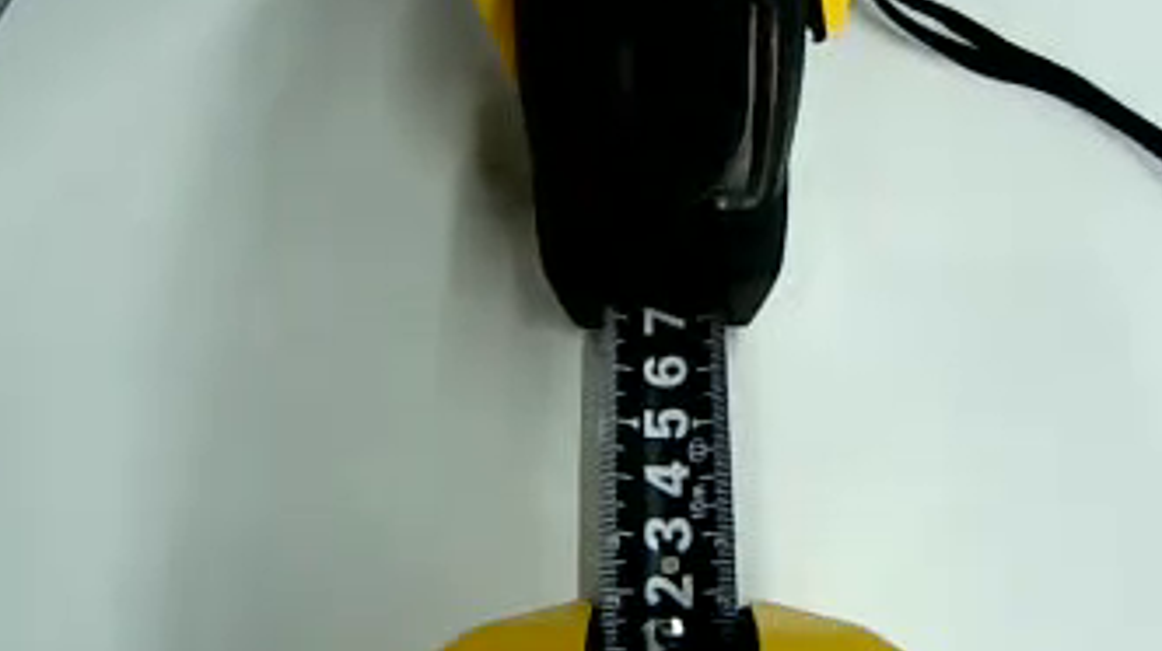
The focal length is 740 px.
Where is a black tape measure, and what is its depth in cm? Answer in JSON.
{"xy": [663, 425], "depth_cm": 12.7}
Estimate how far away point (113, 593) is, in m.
0.111
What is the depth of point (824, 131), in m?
0.175
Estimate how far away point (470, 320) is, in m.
0.147
